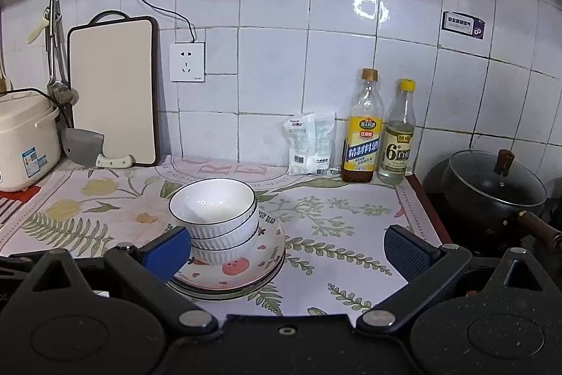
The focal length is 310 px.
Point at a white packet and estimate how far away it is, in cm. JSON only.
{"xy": [310, 132], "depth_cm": 72.1}
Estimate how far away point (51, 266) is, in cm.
6.7
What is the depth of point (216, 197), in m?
0.457
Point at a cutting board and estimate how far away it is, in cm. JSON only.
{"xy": [111, 59], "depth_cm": 64.8}
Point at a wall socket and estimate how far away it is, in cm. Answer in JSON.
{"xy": [186, 57], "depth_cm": 67.4}
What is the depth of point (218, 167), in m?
0.762
